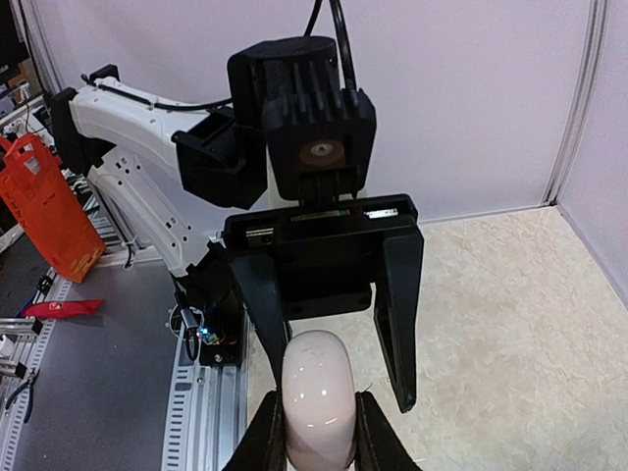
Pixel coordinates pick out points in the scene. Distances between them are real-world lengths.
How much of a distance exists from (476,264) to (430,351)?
0.205m

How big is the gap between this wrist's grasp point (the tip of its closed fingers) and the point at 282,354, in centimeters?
4.1

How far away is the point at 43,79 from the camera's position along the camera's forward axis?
0.409 m

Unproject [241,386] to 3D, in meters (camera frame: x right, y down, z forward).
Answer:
(-0.110, 0.227, 0.457)

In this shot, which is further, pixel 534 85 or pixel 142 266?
pixel 142 266

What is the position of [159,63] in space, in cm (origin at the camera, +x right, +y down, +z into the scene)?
(-25.3, -27.8, 45.5)

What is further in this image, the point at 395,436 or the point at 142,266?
the point at 142,266

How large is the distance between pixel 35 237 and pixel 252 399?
1.874 feet

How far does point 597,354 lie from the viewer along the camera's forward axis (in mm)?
393

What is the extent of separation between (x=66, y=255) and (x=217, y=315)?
0.421 meters

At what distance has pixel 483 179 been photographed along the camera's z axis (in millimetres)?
659

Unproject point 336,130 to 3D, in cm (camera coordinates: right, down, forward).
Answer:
(0.7, -3.4, 10.6)

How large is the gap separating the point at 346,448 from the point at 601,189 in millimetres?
763

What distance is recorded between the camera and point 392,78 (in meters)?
0.502

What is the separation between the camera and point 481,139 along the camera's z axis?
1.944 feet

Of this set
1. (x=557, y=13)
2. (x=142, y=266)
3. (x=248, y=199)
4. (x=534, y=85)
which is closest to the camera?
(x=248, y=199)

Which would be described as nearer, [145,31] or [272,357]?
[272,357]

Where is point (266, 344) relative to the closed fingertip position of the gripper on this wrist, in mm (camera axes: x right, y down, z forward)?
(-22, -7, 40)

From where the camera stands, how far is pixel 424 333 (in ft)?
1.604

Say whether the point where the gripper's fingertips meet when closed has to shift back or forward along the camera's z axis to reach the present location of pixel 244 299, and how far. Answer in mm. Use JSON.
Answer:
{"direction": "forward", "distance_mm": 49}

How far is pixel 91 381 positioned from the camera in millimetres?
465

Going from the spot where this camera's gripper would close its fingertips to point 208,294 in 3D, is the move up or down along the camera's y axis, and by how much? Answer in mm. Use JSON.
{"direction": "down", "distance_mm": 31}

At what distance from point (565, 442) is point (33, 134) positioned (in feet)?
3.422

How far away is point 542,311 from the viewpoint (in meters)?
0.476

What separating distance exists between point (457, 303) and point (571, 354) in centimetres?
22.3

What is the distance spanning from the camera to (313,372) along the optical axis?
0.083m

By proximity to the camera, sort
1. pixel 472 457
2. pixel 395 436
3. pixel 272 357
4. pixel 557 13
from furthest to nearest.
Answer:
pixel 557 13, pixel 472 457, pixel 272 357, pixel 395 436
